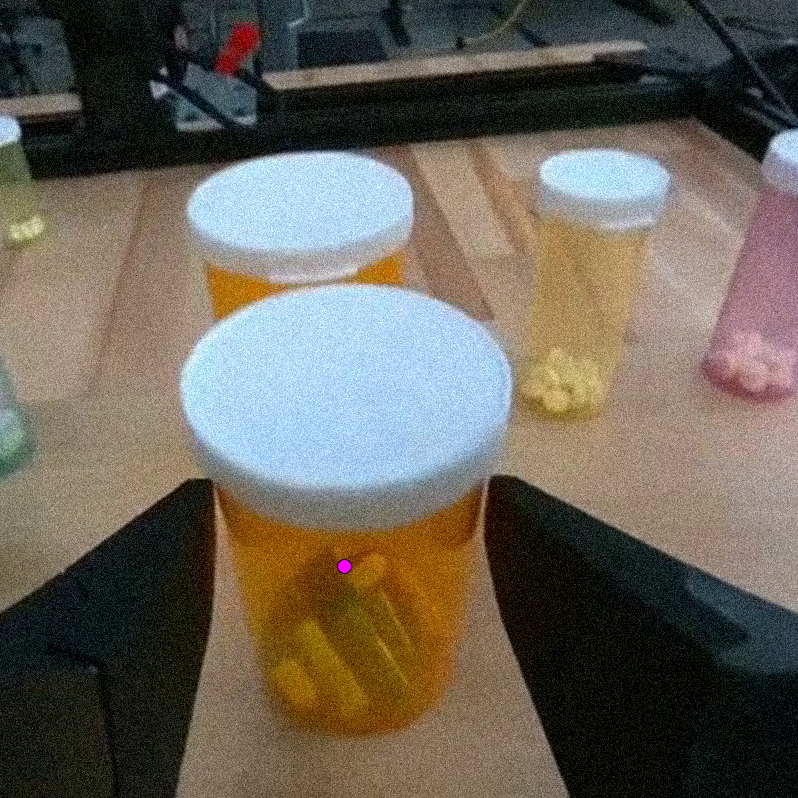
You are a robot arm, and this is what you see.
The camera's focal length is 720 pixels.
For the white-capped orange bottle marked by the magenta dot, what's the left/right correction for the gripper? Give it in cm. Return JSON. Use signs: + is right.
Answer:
{"right_cm": -0.4}
